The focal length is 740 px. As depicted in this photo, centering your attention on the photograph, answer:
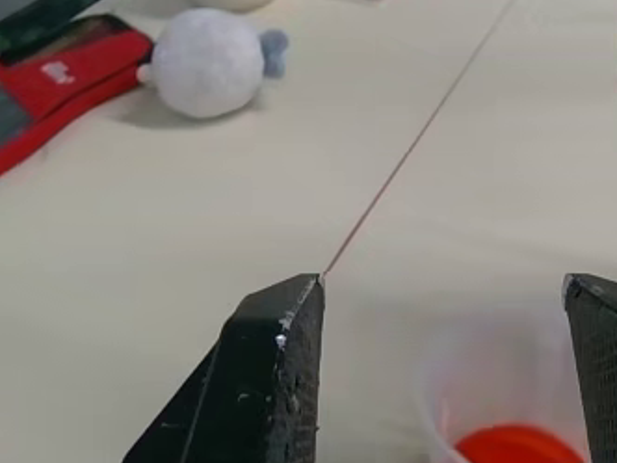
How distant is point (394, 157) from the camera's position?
19.14 inches

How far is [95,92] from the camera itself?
1.891ft

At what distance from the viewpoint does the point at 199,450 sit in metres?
0.065

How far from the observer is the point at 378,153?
1.614 feet

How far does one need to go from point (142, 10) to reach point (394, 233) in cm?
39.0

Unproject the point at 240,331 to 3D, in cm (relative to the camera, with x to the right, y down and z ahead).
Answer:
(-0.7, 1.0, 7.8)

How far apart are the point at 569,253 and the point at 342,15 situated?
34.0cm

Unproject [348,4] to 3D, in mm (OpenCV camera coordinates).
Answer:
(36, -203, 663)

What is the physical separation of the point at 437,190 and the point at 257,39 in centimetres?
17.7

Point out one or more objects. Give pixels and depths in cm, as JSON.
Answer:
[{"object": "white ball", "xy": [210, 64], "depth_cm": 51.6}]

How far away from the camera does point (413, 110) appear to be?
0.523 m

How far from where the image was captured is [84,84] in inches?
22.69

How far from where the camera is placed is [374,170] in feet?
1.570

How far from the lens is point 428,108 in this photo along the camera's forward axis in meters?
0.523

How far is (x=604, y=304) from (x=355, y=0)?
621 millimetres
